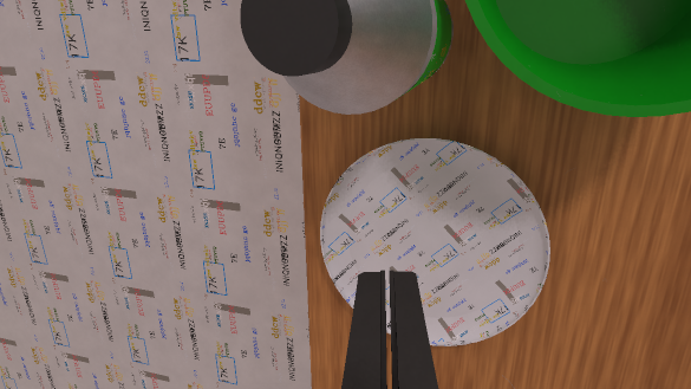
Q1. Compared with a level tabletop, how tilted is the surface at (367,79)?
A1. ~58°

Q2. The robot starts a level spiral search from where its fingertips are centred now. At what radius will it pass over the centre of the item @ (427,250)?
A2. ~9 centimetres

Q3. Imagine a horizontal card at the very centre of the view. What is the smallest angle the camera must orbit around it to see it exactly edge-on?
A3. ~63°

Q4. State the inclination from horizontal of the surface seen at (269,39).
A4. ~0°

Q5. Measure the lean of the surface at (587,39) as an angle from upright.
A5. ~90°

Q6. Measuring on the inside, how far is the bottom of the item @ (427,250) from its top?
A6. ~1 centimetre

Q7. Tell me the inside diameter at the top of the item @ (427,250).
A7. ~17 centimetres

